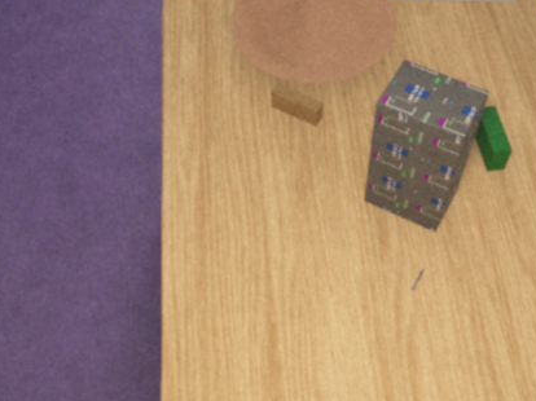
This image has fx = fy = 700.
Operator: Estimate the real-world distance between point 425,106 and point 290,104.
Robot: 246mm
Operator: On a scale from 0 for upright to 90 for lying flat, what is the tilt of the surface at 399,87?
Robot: 90 degrees
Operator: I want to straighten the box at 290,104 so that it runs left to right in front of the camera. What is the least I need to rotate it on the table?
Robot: 31 degrees
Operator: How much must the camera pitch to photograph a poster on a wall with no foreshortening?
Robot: 56 degrees
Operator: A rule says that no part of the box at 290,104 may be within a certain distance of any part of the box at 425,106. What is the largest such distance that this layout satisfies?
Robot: 103mm
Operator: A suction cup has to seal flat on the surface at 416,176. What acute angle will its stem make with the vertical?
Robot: 90 degrees
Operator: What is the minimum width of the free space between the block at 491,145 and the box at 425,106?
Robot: 48mm
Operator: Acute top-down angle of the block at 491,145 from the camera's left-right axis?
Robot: 83 degrees
